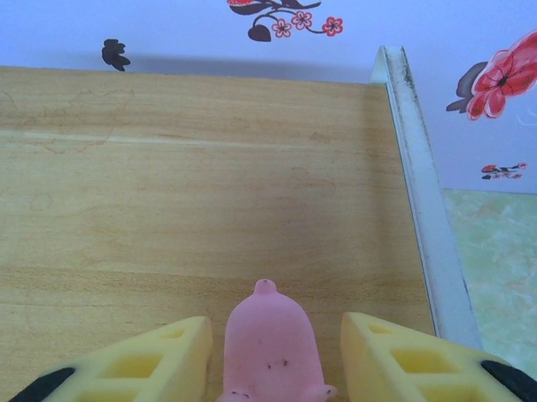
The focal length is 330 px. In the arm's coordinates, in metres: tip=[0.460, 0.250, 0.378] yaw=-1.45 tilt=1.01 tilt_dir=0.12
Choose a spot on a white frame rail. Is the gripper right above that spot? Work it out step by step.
White frame rail: pixel (419, 184)
Going straight down, the gripper lands at: (276, 330)
Gap right in the picture: about 0.056 m
Gap up in the picture: about 0.053 m
Picture right, in the arm's axes = (cos(yaw), sin(yaw)) = (cos(-1.45), sin(-1.45)) = (0.121, -0.993)
Picture up, in the arm's axes = (-sin(yaw), cos(yaw)) = (0.993, 0.121)
Move = gap right * picture right + gap up * picture up = 0.056 * (0.121, -0.993) + 0.053 * (0.993, 0.121) = (0.059, -0.049) m
New position = tip + move = (0.460, 0.250) + (0.059, -0.049) = (0.519, 0.201) m
Distance to move = sqrt(0.059^2 + (-0.049)^2) = 0.077 m
Lined up (within 0.02 m)? 0.077 >= 0.02, so no
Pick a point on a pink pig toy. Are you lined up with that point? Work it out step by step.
Pink pig toy: pixel (270, 352)
Going straight down, the gripper lands at: (276, 330)
Gap right in the picture: about -0.002 m
Gap up in the picture: about -0.006 m
Picture right, in the arm's axes = (cos(yaw), sin(yaw)) = (cos(-1.45), sin(-1.45)) = (0.121, -0.993)
Picture up, in the arm's axes = (-sin(yaw), cos(yaw)) = (0.993, 0.121)
Move = gap right * picture right + gap up * picture up = -0.002 * (0.121, -0.993) + (-0.006) * (0.993, 0.121) = (-0.006, 0.001) m
New position = tip + move = (0.460, 0.250) + (-0.006, 0.001) = (0.454, 0.251) m
Distance to move = sqrt((-0.006)^2 + 0.001^2) = 0.006 m
Lined up (within 0.02 m)? 0.006 < 0.02, so yes
